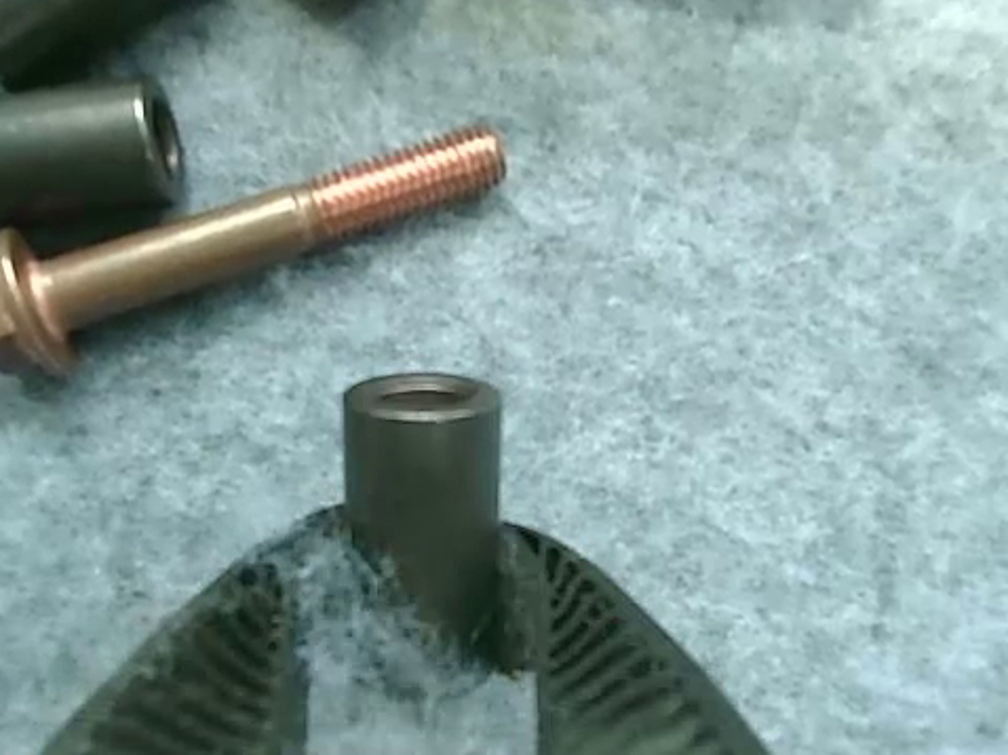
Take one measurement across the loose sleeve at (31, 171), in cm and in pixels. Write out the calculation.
Actual size ≈ 1.7 cm
Edges: (21, 93), (39, 222)
Apparent size = √((39 - 21)² + (222 - 93)²) = 130 px
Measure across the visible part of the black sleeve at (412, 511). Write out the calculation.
Actual size ≈ 1.7 cm
Edges: (346, 511), (498, 511)
Apparent size = 498 - 346 = 152 px
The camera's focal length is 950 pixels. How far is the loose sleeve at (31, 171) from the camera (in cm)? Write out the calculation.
Depth = focal length × actual size / apparent size = 950 × 1.7 / 130 = 12.4 cm
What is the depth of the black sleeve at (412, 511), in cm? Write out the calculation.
Depth = focal length × actual size / apparent size = 950 × 1.7 / 152 = 10.6 cm
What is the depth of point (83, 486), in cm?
13.5
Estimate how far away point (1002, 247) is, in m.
0.144
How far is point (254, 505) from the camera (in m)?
0.136
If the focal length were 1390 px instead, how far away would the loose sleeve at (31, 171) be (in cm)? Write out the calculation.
Depth = focal length × actual size / apparent size = 1390 × 1.7 / 130 = 18.2 cm
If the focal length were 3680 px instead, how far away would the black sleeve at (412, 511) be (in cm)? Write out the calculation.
Depth = focal length × actual size / apparent size = 3680 × 1.7 / 152 = 41.2 cm
